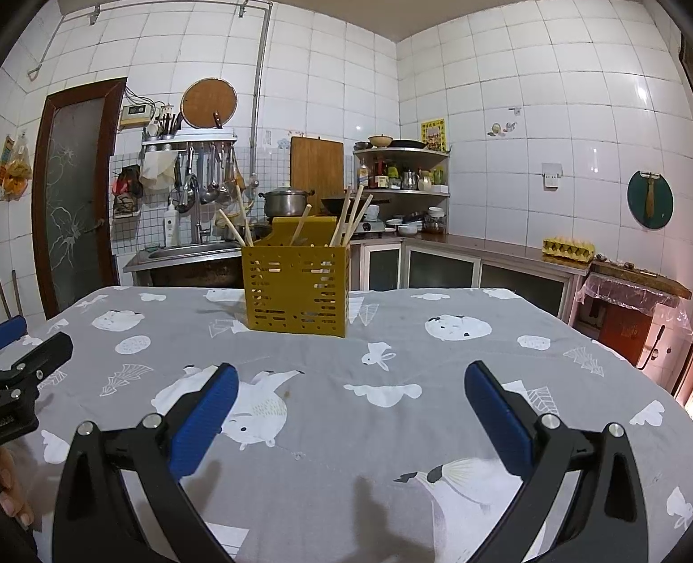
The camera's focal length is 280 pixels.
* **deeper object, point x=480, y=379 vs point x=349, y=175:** Point x=349, y=175
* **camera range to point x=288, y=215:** 4.6 feet
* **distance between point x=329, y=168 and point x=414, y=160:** 2.2 feet
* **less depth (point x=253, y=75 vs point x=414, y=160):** Point x=253, y=75
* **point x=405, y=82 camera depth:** 6.7 feet
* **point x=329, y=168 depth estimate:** 6.2 feet
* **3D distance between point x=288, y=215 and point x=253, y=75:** 3.6 feet
